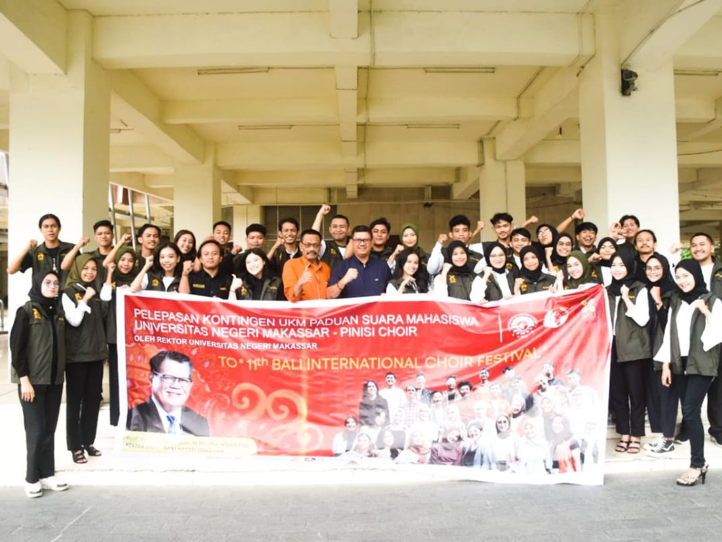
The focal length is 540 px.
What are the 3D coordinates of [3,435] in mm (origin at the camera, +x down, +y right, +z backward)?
(1321, -2866, -4400)

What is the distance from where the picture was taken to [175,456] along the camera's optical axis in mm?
3784

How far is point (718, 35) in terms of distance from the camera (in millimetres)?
5938

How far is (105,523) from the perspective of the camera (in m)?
3.07

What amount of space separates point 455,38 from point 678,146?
7849 mm

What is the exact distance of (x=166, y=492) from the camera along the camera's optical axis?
140 inches

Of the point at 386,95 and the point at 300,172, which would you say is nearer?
the point at 386,95

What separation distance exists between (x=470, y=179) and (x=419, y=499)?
1022 centimetres

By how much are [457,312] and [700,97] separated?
7.81 m

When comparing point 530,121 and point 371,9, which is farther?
point 530,121

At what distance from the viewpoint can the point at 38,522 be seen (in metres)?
3.10

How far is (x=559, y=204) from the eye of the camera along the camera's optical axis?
17406 millimetres

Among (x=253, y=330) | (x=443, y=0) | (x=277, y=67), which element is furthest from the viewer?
(x=277, y=67)

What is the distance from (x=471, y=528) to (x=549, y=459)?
93cm

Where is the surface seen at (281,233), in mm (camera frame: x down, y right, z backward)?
(-319, -676, -4587)

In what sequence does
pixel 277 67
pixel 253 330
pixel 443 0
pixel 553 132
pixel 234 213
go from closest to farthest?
pixel 253 330
pixel 443 0
pixel 277 67
pixel 553 132
pixel 234 213

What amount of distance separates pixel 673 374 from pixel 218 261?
3505 mm

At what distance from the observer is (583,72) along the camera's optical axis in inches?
250

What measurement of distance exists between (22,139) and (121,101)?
5.81 feet

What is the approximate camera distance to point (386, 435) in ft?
12.0

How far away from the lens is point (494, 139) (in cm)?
1097

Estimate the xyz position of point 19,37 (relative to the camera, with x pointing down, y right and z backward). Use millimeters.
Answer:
(-2151, -3142, -5058)

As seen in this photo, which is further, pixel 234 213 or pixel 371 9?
pixel 234 213
